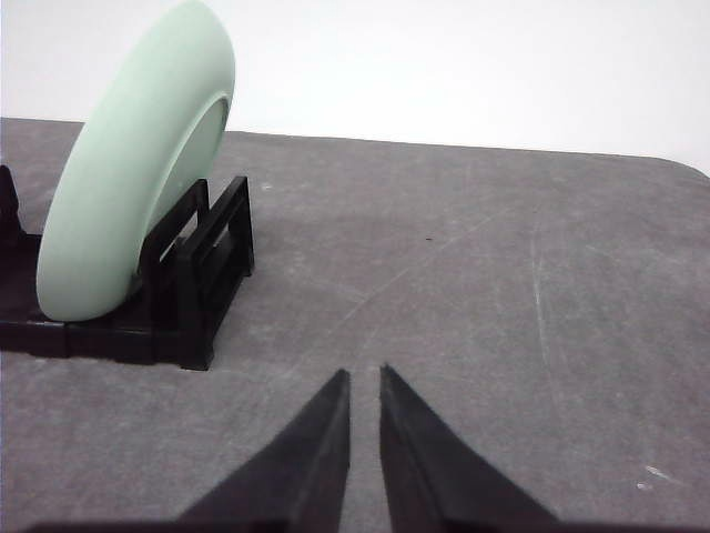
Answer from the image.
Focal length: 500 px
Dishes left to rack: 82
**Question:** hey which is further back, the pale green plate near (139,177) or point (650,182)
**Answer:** point (650,182)

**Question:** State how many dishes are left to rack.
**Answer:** There are 82 dishes left to rack.

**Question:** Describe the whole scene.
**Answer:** A pale green dish leans upright in a black rack on the left side of a grey, scuffed surface. The rest of the surface is mostly bare, with a plain white background behind it. Two dark gripper fingers reach in from the bottom edge.

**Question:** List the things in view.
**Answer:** Pale green dish, black rack, grey surface, gripper fingers

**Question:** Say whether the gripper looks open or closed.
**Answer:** The gripper looks nearly closed, with just a narrow gap between its fingertips.

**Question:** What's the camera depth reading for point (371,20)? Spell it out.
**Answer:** sixty-three centimetres

